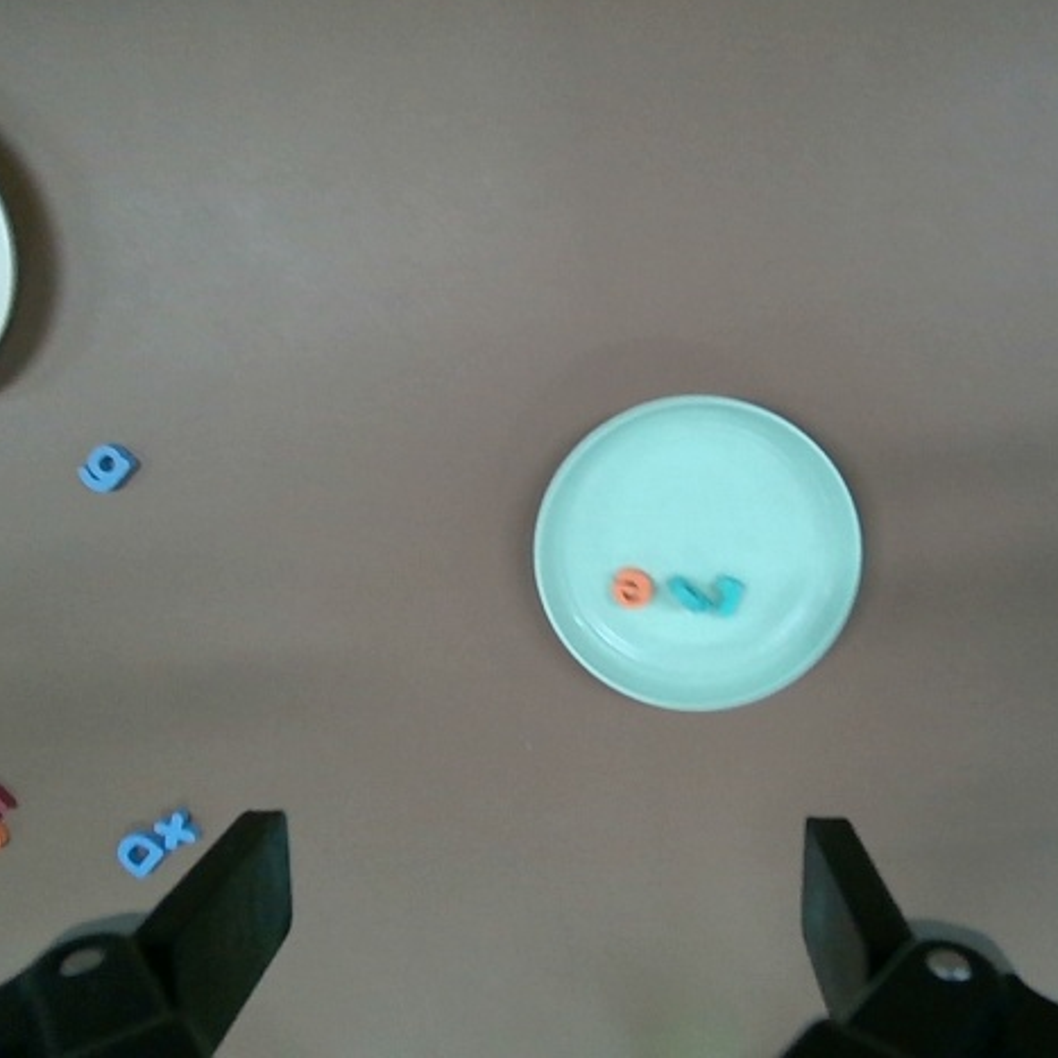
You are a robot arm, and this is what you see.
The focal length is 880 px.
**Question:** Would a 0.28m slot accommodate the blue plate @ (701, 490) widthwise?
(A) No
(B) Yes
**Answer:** (B)

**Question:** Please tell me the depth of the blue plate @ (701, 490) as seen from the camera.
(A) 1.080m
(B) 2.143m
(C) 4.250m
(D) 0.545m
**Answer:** (D)

